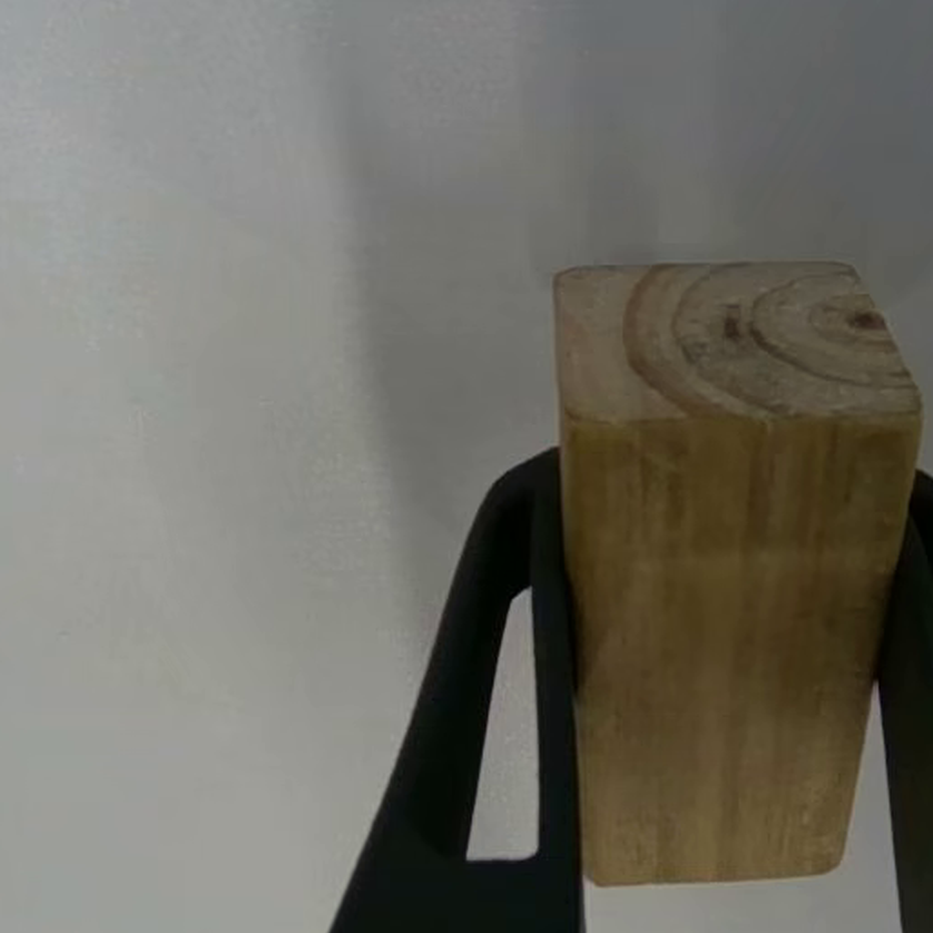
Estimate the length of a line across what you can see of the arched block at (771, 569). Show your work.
Physical span ≈ 2.8 cm
Edge pixels: (571, 578), (895, 565)
Apparent span = √((895 − 571)² + (578 − 565)²) = 324 px
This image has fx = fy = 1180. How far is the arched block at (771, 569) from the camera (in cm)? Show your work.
Depth = focal length × physical span ÷ apparent span = 1180 × 2.8 ÷ 324 = 10.2 cm
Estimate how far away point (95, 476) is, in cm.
14.3
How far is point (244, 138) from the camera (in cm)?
12.2
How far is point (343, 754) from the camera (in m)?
0.169
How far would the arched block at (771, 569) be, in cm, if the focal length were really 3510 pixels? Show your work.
Depth = focal length × physical span ÷ apparent span = 3510 × 2.8 ÷ 324 = 30.3 cm
